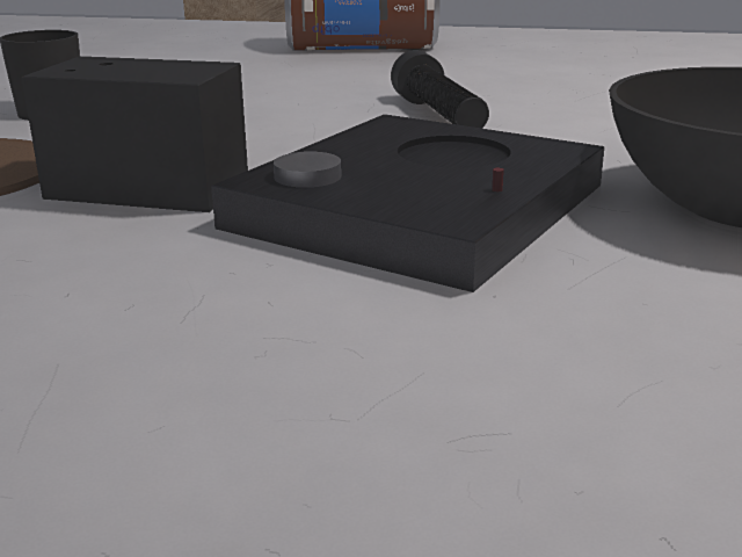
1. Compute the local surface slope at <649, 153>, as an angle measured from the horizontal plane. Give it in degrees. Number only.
66
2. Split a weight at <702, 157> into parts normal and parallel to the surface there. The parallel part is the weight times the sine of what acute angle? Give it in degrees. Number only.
68
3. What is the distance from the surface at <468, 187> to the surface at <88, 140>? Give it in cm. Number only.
17
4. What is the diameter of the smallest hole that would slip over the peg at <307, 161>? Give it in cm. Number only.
3
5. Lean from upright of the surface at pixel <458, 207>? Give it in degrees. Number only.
90
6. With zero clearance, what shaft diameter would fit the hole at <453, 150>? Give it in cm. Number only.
5
